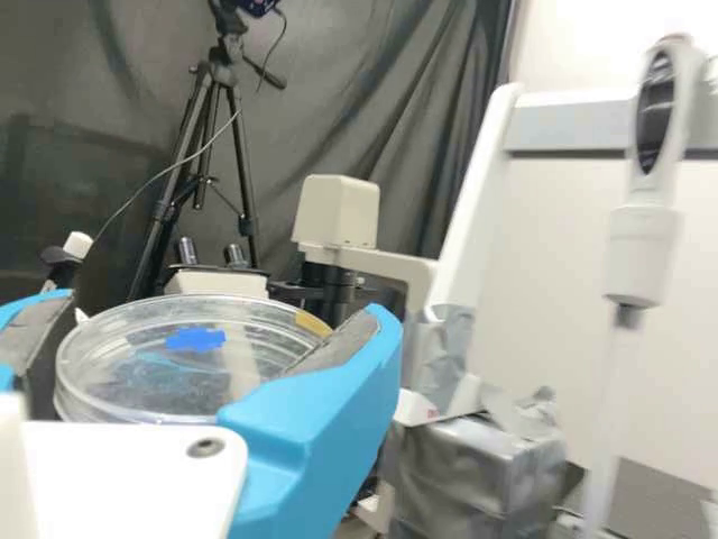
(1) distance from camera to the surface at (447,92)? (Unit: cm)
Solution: 131.4
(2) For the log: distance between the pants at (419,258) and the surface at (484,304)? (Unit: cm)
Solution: not in view
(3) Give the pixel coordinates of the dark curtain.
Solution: (370,80)
